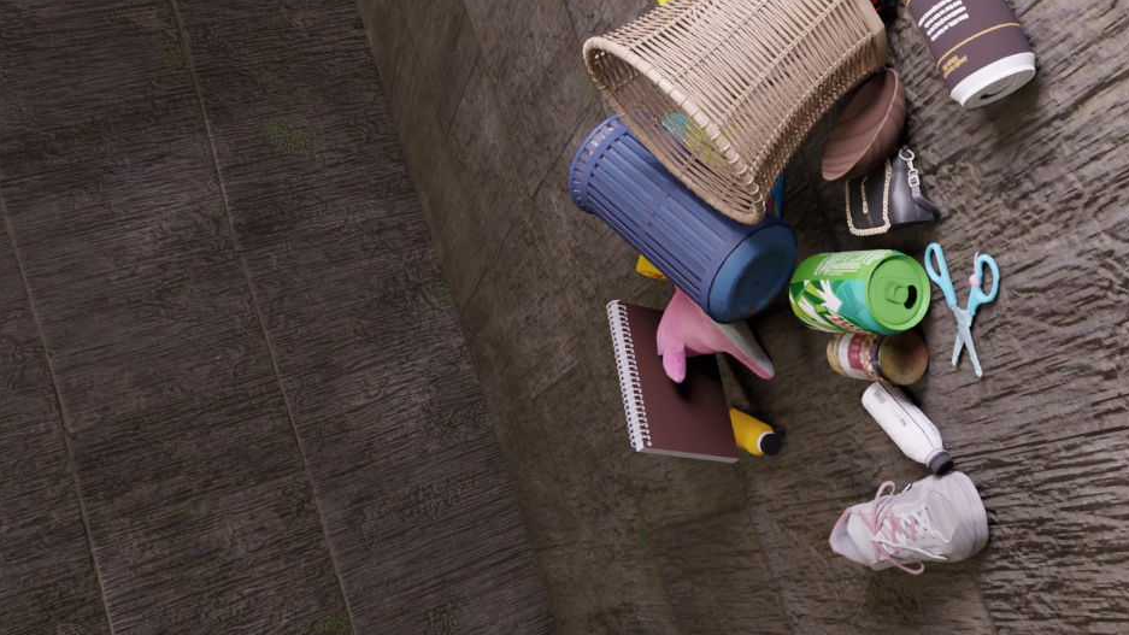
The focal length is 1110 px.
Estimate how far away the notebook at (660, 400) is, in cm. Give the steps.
Edge pixels: (610, 302), (738, 459)
Physical span ~ 26.8 cm
Span in pixels = sqrt((738 - 610)**2 + (459 - 302)**2) = 203 px
Distance from the camera = focal length * physical span / span in pixels = 1110 * 26.8 / 203 = 146.5 cm
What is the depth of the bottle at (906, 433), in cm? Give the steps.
Edge pixels: (870, 384), (948, 471)
Physical span ~ 11.9 cm
Span in pixels = sqrt((948 - 870)**2 + (471 - 384)**2) = 117 px
Distance from the camera = focal length * physical span / span in pixels = 1110 * 11.9 / 117 = 112.9 cm
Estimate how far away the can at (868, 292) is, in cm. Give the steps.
Edge pixels: (788, 291), (931, 291)
Physical span ~ 14.5 cm
Span in pixels = 931 - 788 = 143 px
Distance from the camera = focal length * physical span / span in pixels = 1110 * 14.5 / 143 = 112.6 cm
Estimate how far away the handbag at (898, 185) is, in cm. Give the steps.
Edge pixels: (845, 214), (921, 182)
Physical span ~ 8.0 cm
Span in pixels = sqrt((921 - 845)**2 + (214 - 182)**2) = 82 px
Distance from the camera = focal length * physical span / span in pixels = 1110 * 8.0 / 82 = 108.3 cm
